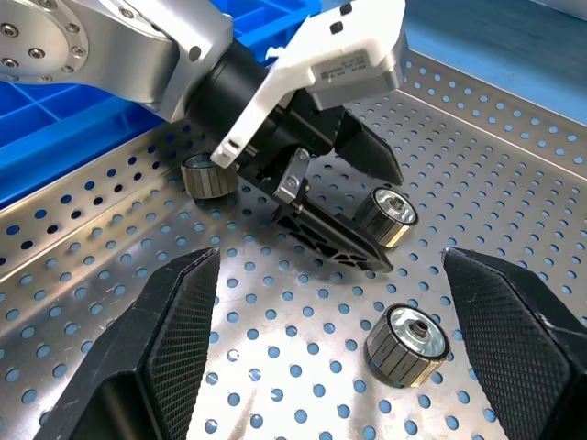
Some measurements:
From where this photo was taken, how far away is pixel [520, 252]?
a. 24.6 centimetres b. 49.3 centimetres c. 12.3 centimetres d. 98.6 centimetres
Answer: a.
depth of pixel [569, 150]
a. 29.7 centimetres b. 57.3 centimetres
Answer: a.
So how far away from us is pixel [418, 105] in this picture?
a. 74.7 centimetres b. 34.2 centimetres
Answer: b.
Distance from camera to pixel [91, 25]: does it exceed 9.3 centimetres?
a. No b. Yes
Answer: b.
